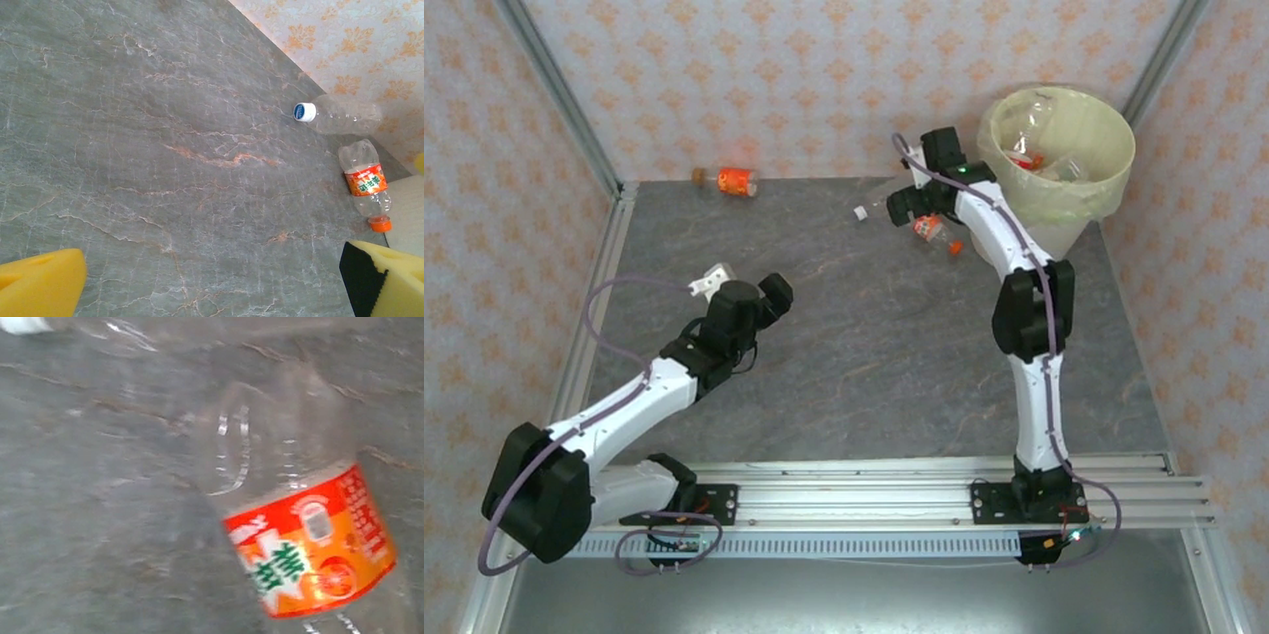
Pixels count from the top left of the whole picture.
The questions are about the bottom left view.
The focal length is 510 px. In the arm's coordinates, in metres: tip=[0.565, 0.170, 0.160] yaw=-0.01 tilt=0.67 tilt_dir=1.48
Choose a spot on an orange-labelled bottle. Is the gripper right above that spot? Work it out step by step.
Orange-labelled bottle: at (309, 557)
Where the gripper would land: (203, 579)
Offset right in the picture ≈ 0.035 m
Offset up in the picture ≈ 0.010 m
Picture right, in the arm's axes = (cos(yaw), sin(yaw)) = (cos(-0.01), sin(-0.01)) = (1.000, -0.010)
Picture up, in the arm's axes = (-sin(yaw), cos(yaw)) = (0.010, 1.000)
Move = offset right × picture right + offset up × picture up = 0.035 × (1.000, -0.010) + 0.010 × (0.010, 1.000) = (0.035, 0.010) m
Target = tip + move = (0.565, 0.170) + (0.035, 0.010) = (0.600, 0.180) m
Distance to move = √(0.035² + 0.010²) = 0.036 m
Lined up (within 0.02 m)? 0.036 ≥ 0.02, so no
